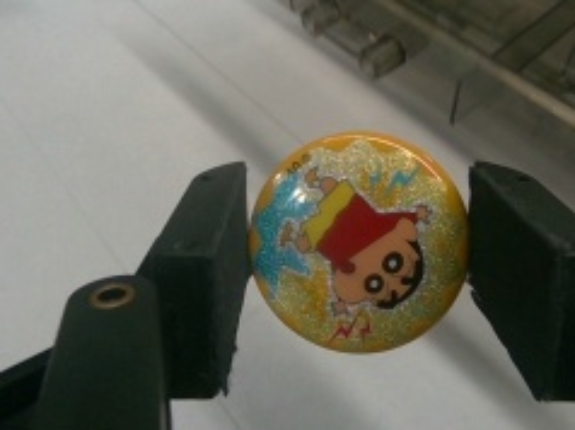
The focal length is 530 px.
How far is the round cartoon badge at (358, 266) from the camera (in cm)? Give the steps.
True size ~ 3.6 cm
Edge pixels: (358, 134), (358, 351)
Size in pixels = 351 - 134 = 217 px
Depth = focal length * true size / size in pixels = 530 * 3.6 / 217 = 8.8 cm
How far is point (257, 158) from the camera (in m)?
0.234
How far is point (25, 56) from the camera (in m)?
0.285
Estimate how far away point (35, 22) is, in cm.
30.3
